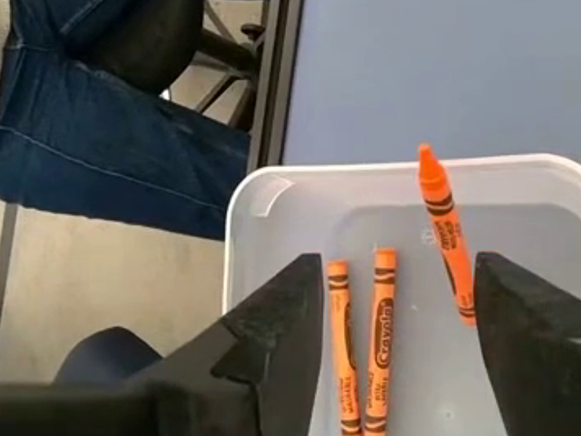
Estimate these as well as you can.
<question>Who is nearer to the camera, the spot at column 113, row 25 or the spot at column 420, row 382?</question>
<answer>the spot at column 420, row 382</answer>
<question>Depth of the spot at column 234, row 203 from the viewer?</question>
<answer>18.9 cm</answer>
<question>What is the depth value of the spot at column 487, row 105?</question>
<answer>20.8 cm</answer>
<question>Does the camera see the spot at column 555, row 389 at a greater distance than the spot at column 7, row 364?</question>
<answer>no</answer>
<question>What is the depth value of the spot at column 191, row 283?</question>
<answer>136.9 cm</answer>
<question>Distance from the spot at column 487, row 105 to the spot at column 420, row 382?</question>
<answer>11.7 cm</answer>
